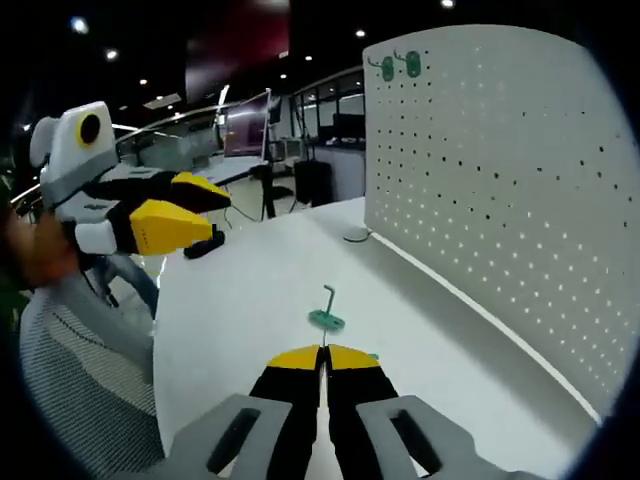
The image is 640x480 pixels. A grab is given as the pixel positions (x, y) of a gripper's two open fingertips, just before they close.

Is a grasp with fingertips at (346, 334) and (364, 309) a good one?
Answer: No

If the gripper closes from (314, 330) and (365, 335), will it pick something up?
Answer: No

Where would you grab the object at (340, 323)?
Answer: [[313, 321], [344, 297]]

